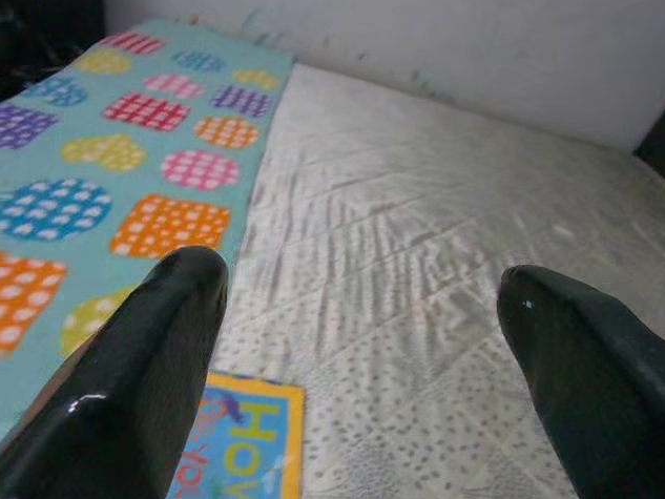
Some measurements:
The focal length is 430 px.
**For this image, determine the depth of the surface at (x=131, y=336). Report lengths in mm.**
65 mm.

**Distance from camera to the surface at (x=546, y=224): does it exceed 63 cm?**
Yes.

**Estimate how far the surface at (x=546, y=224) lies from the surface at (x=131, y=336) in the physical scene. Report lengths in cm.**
95.9 cm.

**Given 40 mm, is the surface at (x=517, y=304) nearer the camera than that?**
No.

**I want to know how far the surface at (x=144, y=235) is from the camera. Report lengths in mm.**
561 mm.

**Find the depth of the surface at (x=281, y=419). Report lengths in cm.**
41.8 cm.

